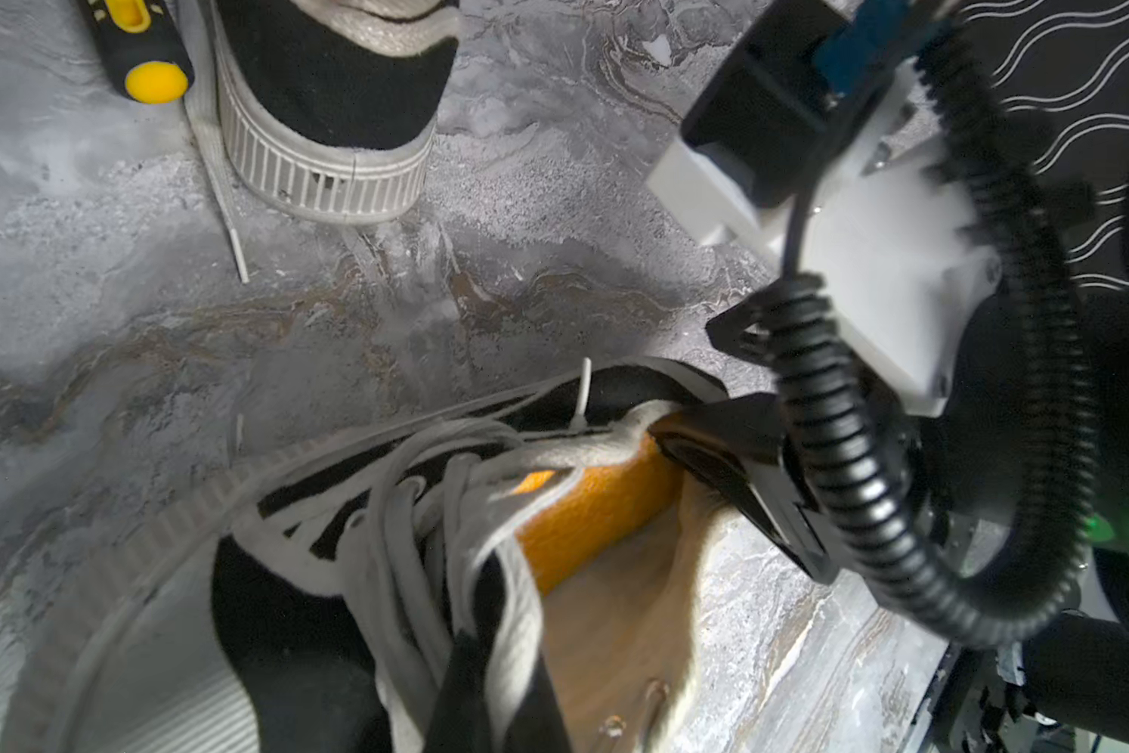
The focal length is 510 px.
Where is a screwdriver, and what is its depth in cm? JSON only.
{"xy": [133, 38], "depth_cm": 15.8}
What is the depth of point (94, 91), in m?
0.174
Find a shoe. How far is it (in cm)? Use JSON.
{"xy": [335, 66], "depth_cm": 14.1}
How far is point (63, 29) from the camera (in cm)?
17.3
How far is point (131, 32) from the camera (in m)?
0.158
